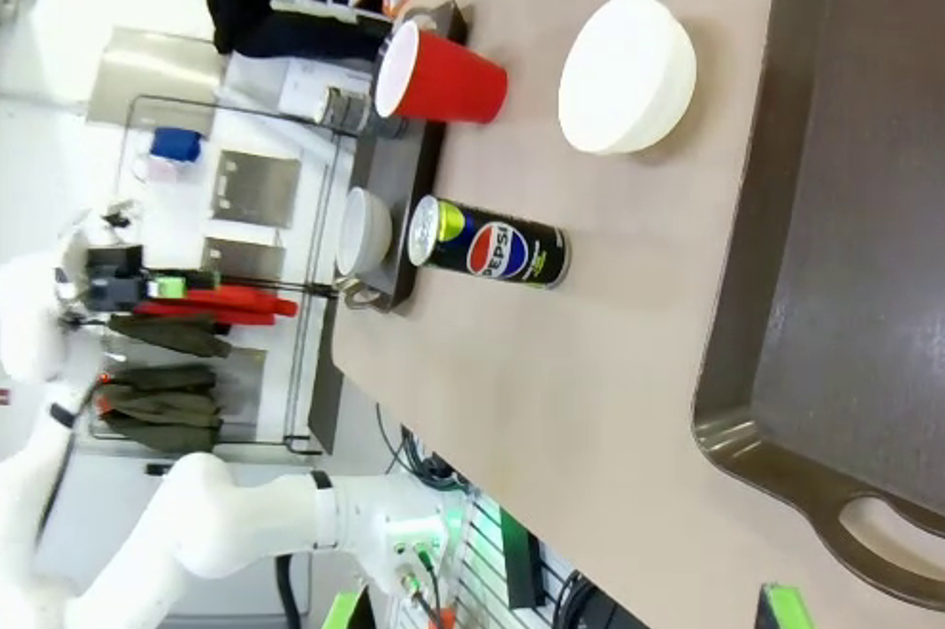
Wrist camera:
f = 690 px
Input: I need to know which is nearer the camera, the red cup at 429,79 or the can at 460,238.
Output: The can.
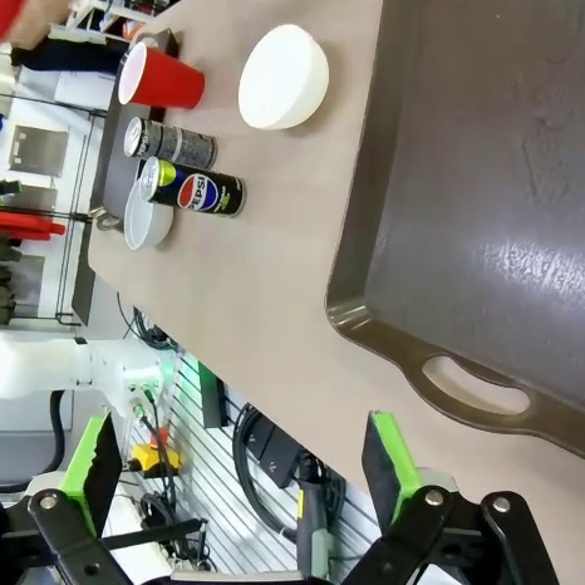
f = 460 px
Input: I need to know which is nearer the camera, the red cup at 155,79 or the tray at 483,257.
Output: The tray.
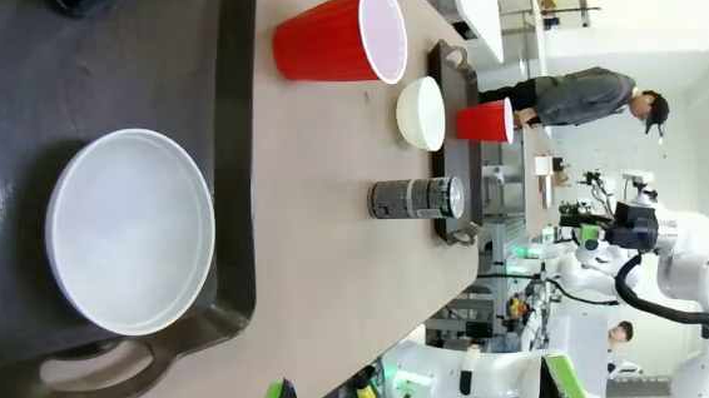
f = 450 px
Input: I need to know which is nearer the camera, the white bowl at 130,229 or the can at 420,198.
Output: The white bowl.
